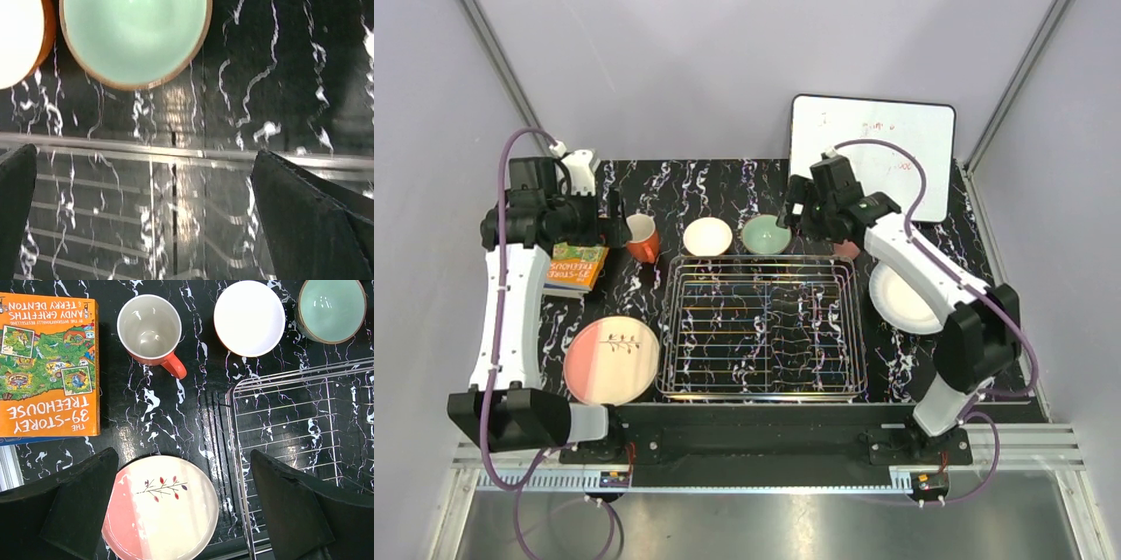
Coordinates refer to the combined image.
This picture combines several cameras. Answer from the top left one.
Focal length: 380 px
Input: What's the forward offset of the pale green bowl located at (135,1) from the fingertips along the tool axis (cm)?
Output: 18.3 cm.
Input: What is the lateral distance, with direction, from the gripper tips to the pale green bowl located at (135,1) (cm)?
Output: 0.6 cm to the left.
